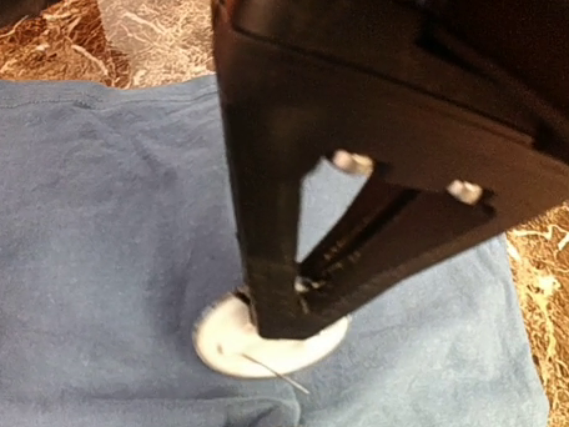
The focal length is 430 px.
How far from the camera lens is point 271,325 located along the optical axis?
0.328 feet

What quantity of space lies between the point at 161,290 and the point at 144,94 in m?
0.109

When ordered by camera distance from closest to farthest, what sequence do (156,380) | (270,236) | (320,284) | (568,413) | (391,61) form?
(391,61), (270,236), (320,284), (156,380), (568,413)

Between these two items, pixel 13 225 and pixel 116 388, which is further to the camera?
pixel 13 225

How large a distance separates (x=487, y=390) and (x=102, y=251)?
6.04 inches

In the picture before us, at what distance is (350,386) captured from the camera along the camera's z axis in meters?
0.133

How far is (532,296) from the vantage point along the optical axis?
180 mm

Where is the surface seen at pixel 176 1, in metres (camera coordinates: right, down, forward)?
(-0.078, -0.154, 0.280)

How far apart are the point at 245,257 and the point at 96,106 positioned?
0.488ft

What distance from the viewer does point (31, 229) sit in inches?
5.52

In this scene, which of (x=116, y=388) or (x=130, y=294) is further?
(x=130, y=294)

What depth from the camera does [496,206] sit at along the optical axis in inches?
2.64

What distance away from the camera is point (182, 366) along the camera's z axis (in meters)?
0.124

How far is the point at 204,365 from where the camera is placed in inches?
4.93

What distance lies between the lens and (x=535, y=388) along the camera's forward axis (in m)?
0.147

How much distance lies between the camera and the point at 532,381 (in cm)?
14.9

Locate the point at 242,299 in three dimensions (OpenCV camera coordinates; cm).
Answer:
(-1.0, 2.0, 10.1)

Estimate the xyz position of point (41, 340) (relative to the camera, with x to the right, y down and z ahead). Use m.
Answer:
(-0.077, 0.040, 0.116)

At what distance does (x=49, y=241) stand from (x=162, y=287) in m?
0.047

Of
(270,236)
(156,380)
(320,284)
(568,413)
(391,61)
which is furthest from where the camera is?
(568,413)

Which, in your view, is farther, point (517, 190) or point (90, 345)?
point (90, 345)

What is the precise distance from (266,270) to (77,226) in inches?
3.81

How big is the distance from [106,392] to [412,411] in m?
0.101
